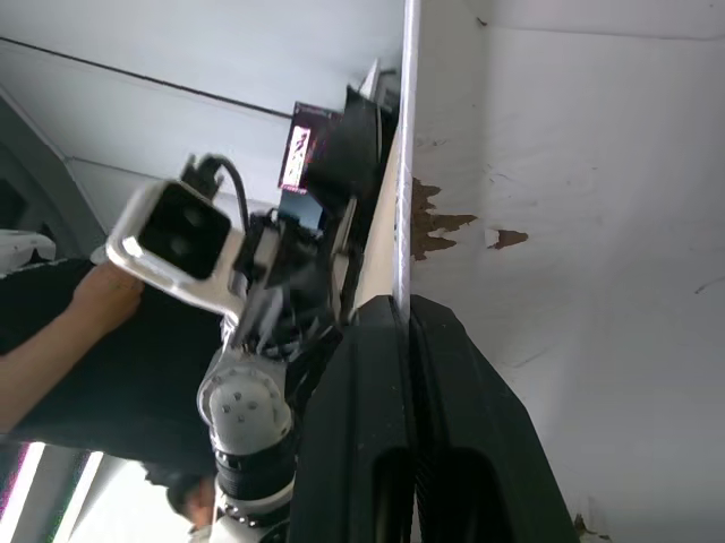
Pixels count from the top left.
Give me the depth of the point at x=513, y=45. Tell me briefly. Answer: The distance between the lens and the point at x=513, y=45 is 6.1in.
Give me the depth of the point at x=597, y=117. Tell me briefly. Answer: The distance between the lens and the point at x=597, y=117 is 6.0in.
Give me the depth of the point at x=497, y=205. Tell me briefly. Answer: The distance between the lens and the point at x=497, y=205 is 5.5in.
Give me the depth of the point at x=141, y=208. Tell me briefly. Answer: The distance between the lens and the point at x=141, y=208 is 8.1in.
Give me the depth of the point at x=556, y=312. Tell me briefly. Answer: The distance between the lens and the point at x=556, y=312 is 5.2in.
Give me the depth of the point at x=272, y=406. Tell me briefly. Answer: The distance between the lens and the point at x=272, y=406 is 11.6in.
